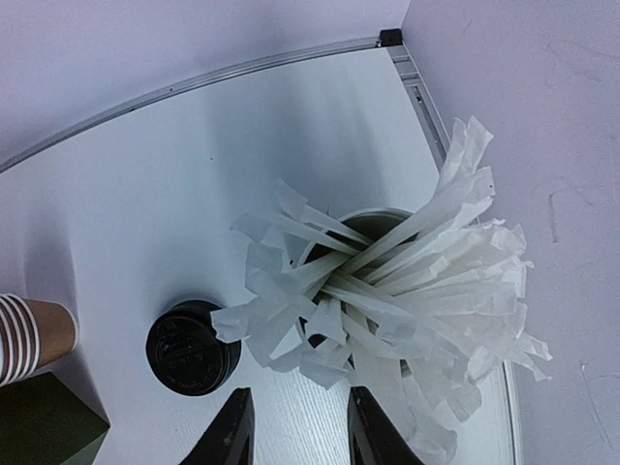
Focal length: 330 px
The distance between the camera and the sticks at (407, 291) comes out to 155 mm.
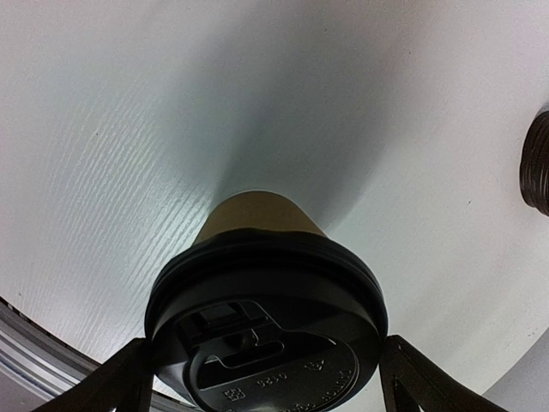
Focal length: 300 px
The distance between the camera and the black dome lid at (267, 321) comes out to 75 mm.
